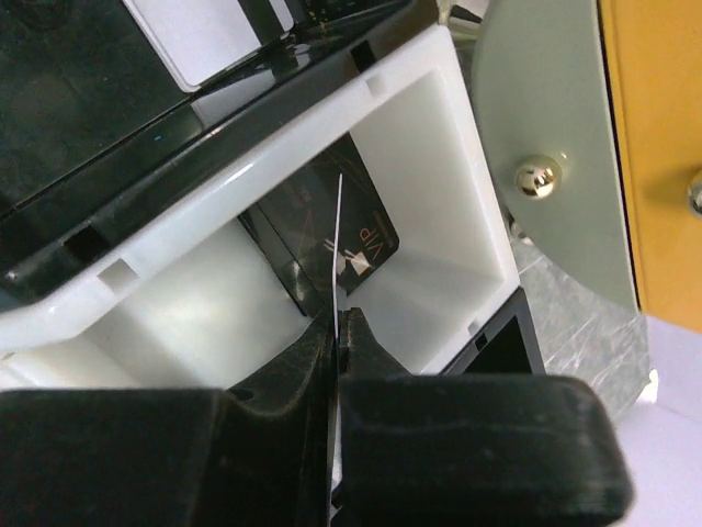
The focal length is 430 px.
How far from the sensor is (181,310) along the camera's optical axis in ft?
0.624

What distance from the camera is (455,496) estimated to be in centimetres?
2.8

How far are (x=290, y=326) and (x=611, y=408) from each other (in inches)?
20.07

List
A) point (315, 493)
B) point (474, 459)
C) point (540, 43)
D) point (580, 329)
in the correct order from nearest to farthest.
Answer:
point (474, 459)
point (315, 493)
point (540, 43)
point (580, 329)

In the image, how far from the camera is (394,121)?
0.564 ft

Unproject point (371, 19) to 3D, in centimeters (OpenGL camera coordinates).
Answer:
(0.4, 7.3, -13.0)

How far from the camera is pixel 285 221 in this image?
0.202 meters

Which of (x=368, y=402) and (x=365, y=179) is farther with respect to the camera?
(x=365, y=179)

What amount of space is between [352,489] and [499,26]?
20.8 cm

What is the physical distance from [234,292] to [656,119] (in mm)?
193

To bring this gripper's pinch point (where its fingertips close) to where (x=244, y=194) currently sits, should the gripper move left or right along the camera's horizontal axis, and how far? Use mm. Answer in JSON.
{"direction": "left", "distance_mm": 27}

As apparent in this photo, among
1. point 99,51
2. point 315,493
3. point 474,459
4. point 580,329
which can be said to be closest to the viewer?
point 474,459

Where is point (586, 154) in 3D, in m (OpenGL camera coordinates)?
(0.107, 0.050, -0.201)

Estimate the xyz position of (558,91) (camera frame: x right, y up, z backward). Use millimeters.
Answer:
(88, 74, -189)

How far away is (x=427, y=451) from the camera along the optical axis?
3.0 cm

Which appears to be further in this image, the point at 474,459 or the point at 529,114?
the point at 529,114

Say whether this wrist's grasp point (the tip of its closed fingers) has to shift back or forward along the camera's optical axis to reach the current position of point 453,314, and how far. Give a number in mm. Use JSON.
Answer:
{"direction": "forward", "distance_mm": 41}

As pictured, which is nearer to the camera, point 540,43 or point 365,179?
point 540,43

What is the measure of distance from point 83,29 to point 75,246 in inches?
3.70

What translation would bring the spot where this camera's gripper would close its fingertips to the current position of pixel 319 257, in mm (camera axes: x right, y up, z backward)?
(-17, 18, -67)

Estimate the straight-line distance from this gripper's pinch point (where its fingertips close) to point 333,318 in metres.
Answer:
0.020

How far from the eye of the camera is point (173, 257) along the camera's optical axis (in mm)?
107

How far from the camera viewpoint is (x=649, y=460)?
0.586 metres

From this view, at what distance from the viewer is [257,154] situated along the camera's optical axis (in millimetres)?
111

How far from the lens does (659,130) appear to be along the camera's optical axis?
0.557 feet

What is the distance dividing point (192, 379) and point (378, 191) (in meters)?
0.129

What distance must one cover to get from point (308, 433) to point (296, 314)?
0.558 ft
